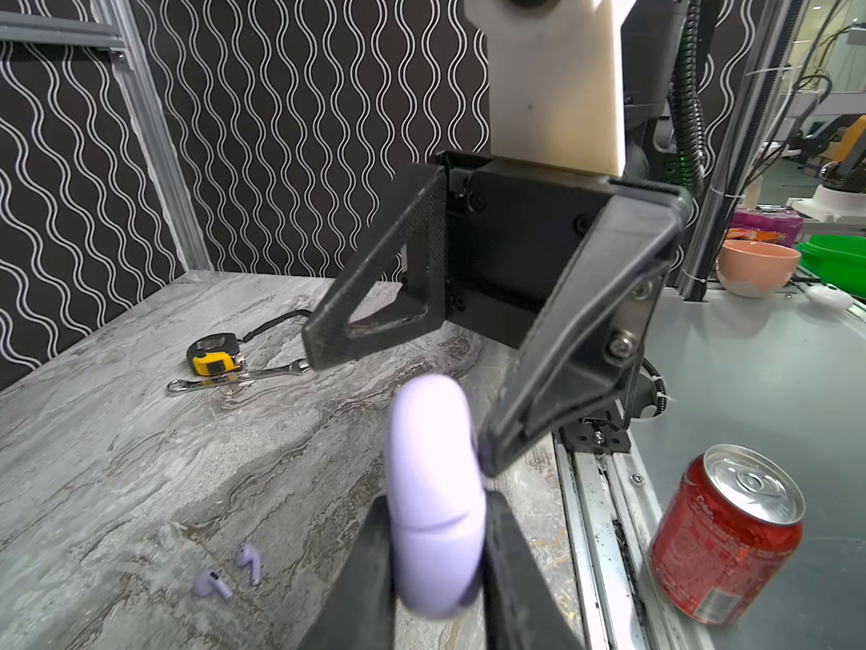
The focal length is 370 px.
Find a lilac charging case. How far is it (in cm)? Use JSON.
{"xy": [436, 496], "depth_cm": 7.3}
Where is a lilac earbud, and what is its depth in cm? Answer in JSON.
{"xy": [247, 556], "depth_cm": 31.7}
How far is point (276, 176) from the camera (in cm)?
73.8
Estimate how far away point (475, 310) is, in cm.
16.2
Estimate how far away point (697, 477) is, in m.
0.26
